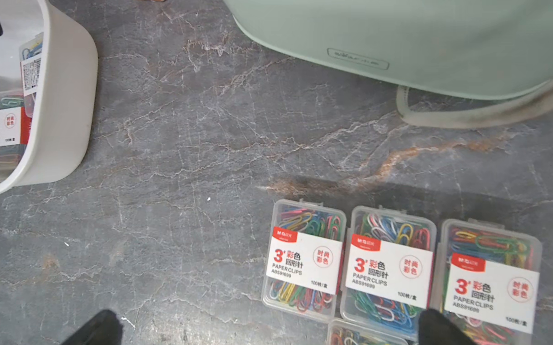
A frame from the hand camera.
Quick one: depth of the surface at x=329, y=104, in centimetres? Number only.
23.5
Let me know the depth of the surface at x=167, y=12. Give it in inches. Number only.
10.6
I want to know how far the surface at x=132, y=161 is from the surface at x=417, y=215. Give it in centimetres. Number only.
23.9
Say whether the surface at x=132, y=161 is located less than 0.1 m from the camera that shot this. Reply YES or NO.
NO
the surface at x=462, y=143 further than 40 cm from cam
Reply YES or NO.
NO
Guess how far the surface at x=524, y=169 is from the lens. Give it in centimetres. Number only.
20.5
